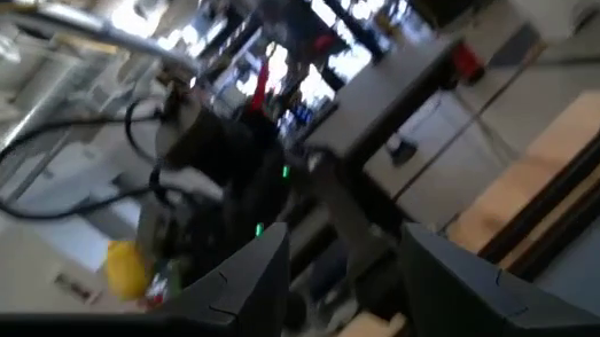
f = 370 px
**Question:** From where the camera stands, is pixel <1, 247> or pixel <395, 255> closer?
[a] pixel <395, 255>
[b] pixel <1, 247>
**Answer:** a

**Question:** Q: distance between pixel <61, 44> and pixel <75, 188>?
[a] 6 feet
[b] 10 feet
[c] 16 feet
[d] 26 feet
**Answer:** a

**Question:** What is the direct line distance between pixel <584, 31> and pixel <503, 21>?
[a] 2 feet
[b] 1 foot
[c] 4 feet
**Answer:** c

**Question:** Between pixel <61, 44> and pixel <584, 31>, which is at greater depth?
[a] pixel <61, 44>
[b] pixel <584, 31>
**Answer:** a

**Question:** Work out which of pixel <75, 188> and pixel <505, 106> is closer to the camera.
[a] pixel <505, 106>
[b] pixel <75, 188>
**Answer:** a

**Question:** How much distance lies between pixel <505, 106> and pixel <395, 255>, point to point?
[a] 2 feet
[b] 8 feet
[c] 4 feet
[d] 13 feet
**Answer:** b

